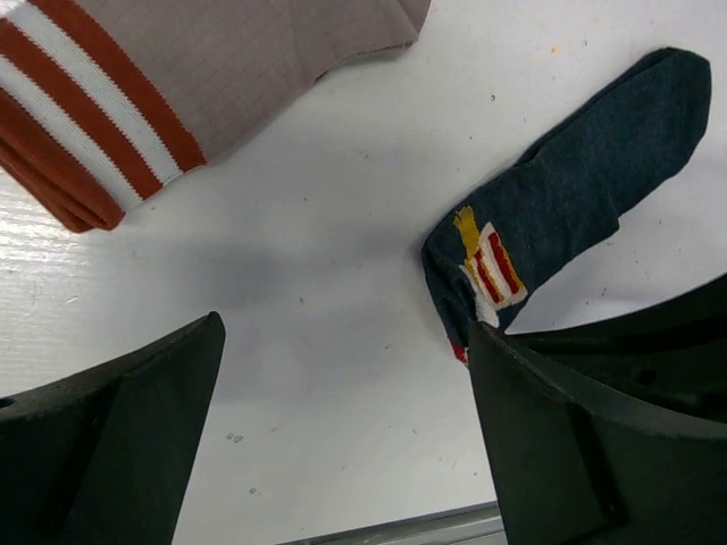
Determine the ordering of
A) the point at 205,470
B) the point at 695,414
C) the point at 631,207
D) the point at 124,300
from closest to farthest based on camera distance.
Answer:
the point at 695,414, the point at 124,300, the point at 205,470, the point at 631,207

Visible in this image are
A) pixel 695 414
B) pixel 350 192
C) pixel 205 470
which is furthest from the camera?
pixel 205 470

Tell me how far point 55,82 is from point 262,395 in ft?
0.534

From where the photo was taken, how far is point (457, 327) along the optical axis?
0.789ft

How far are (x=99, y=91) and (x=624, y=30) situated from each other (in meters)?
0.265

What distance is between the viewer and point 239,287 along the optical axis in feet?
0.686

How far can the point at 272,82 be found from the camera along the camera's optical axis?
0.177 meters

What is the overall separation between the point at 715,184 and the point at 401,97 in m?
0.268

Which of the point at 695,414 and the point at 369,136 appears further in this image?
the point at 369,136

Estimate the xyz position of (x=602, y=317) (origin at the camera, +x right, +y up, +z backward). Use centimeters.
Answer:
(17.7, -3.1, -32.4)

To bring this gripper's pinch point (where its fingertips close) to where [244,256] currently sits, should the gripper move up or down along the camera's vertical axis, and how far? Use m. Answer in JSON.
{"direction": "up", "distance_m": 0.027}

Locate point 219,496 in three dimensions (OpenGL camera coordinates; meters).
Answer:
(-0.079, -0.123, -0.245)

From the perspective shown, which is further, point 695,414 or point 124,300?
point 124,300

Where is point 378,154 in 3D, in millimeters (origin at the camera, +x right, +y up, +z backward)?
(8, 58, -214)

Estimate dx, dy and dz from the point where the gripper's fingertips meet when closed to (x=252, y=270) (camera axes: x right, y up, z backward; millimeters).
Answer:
(-45, 20, -60)

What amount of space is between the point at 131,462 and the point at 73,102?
12.9cm

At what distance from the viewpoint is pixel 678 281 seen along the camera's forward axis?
346 millimetres

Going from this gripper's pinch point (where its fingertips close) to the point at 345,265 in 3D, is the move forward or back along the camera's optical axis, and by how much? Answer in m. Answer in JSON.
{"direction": "forward", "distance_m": 0.078}

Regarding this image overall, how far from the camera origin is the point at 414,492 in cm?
30.7

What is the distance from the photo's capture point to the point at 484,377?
13.0 cm

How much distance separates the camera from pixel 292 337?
0.229 metres

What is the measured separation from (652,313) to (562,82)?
13.3 cm

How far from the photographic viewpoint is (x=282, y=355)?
23.0 centimetres

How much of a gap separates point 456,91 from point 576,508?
0.194 m

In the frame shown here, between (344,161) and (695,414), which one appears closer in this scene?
(695,414)

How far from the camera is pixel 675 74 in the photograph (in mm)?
261

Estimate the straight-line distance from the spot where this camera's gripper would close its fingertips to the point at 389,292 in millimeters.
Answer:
96
